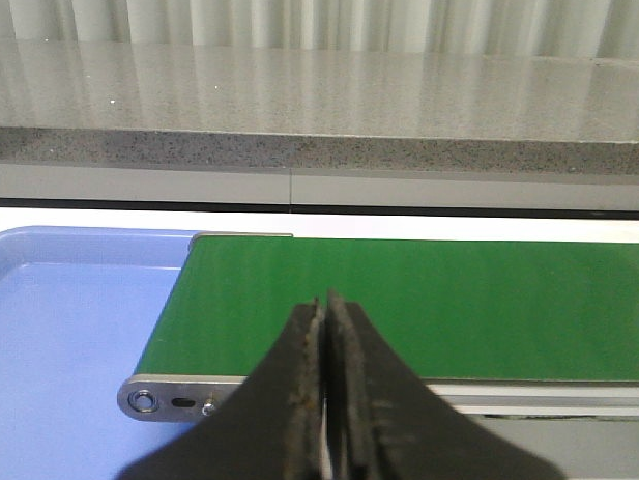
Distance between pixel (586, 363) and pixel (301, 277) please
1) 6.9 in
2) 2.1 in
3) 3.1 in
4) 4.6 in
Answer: 1
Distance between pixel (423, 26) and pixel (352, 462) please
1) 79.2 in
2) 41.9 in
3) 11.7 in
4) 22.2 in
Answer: 2
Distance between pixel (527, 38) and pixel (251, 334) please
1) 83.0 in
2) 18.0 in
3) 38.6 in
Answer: 3
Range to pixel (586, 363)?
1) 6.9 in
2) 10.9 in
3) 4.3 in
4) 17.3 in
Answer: 2
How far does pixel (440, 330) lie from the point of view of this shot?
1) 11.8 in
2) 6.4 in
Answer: 1
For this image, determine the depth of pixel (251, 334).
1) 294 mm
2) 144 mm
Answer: 1
